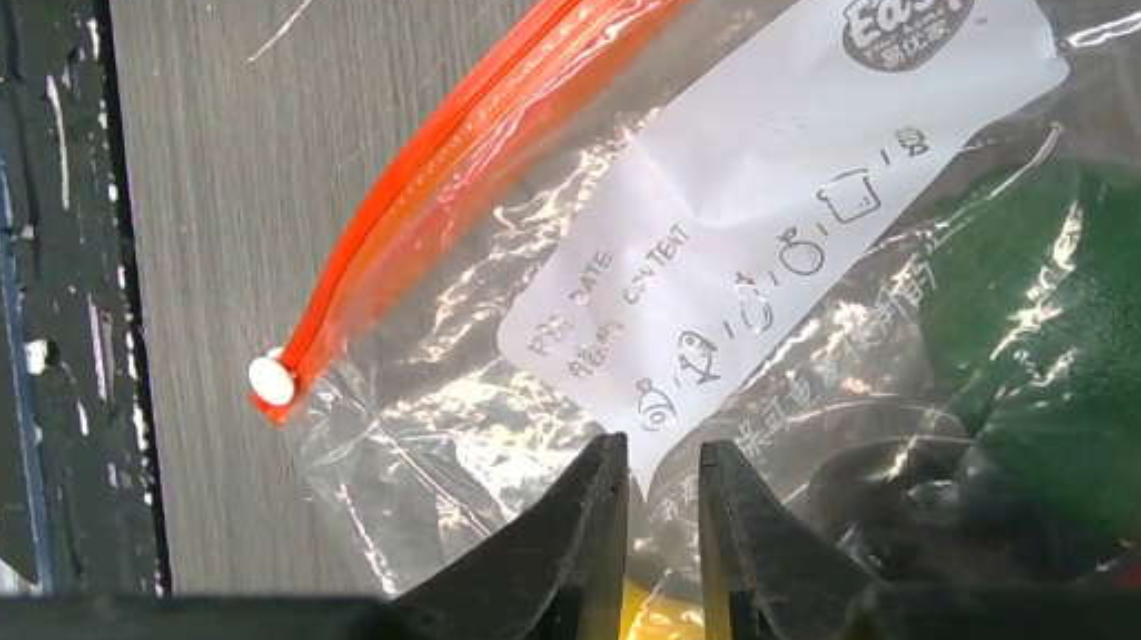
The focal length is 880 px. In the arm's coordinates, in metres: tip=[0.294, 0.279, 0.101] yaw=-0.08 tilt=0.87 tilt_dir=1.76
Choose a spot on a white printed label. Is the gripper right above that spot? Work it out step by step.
White printed label: pixel (804, 230)
Spot straight below the gripper: (725, 425)
Gap right in the picture ≈ 0.020 m
Gap up in the picture ≈ 0.041 m
Picture right, in the arm's axes = (cos(yaw), sin(yaw)) = (cos(-0.08), sin(-0.08)) = (0.997, -0.080)
Picture up, in the arm's axes = (-sin(yaw), cos(yaw)) = (0.080, 0.997)
Move = gap right × picture right + gap up × picture up = 0.020 × (0.997, -0.080) + 0.041 × (0.080, 0.997) = (0.023, 0.039) m
Goal = tip + move = (0.294, 0.279) + (0.023, 0.039) = (0.317, 0.318) m
Length of the move = √(0.023² + 0.039²) = 0.045 m
Lined up (within 0.02 m)? 0.045 ≥ 0.02, so no
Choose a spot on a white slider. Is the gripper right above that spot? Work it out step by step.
White slider: pixel (265, 383)
Spot straight below the gripper: (725, 425)
Gap right in the picture ≈ -0.149 m
Gap up in the picture ≈ 0.003 m
Picture right, in the arm's axes = (cos(yaw), sin(yaw)) = (cos(-0.08), sin(-0.08)) = (0.997, -0.080)
Picture up, in the arm's axes = (-sin(yaw), cos(yaw)) = (0.080, 0.997)
Move = gap right × picture right + gap up × picture up = -0.149 × (0.997, -0.080) + 0.003 × (0.080, 0.997) = (-0.148, 0.015) m
Goal = tip + move = (0.294, 0.279) + (-0.148, 0.015) = (0.146, 0.294) m
Length of the move = √((-0.148)² + 0.015²) = 0.149 m
Lined up (within 0.02 m)? 0.149 ≥ 0.02, so no
